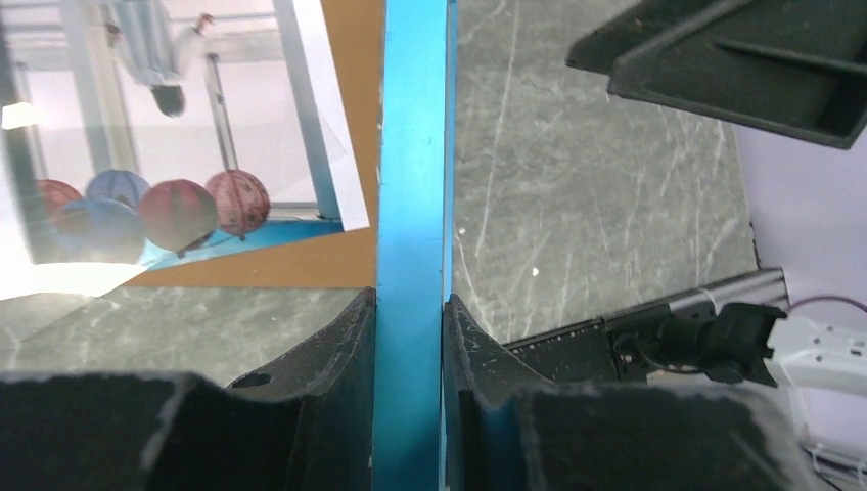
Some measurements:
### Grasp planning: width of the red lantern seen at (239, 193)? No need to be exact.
0.04m

